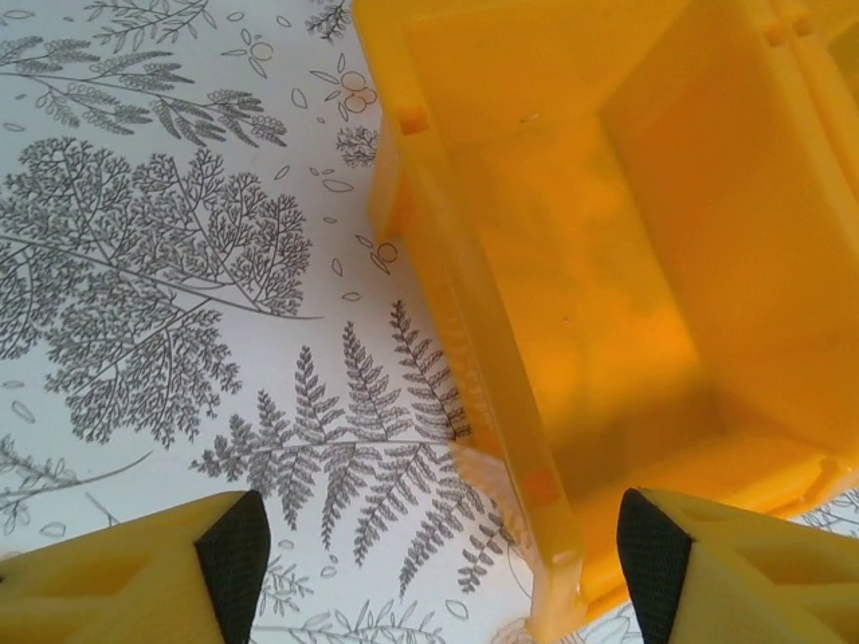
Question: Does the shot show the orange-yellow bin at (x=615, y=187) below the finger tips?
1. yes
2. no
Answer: 2

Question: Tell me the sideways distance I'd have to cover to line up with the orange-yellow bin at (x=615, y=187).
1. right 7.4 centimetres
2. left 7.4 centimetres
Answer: 1

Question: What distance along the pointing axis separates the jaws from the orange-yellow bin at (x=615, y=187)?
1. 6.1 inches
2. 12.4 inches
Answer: 1

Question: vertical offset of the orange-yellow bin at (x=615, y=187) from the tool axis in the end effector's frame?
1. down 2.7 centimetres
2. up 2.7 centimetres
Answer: 2

